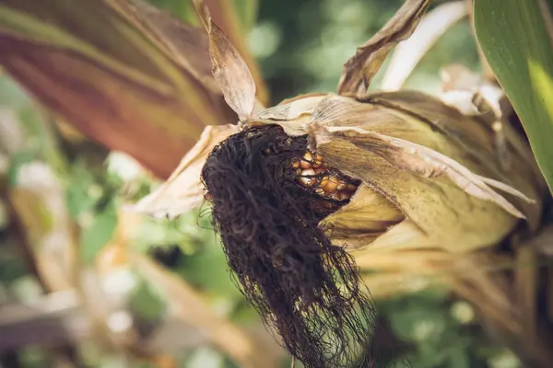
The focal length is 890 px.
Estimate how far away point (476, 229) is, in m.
0.43
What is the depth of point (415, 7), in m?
0.40
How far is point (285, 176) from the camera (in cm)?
37.5
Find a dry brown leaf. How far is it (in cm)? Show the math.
Location: (424, 164)
Endpoints: (323, 129), (533, 201)
Apparent size = √((533 - 323)² + (201 - 129)²) = 222 px
Actual size ≈ 9.1 cm
Distance = focal length × actual size / apparent size = 890 × 9.1 / 222 = 36.5 cm
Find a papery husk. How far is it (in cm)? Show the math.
Location: (405, 179)
Endpoints: (261, 113), (537, 224)
Apparent size = √((537 - 261)² + (224 - 113)²) = 297 px
Actual size ≈ 13.6 cm
Distance = focal length × actual size / apparent size = 890 × 13.6 / 297 = 40.8 cm
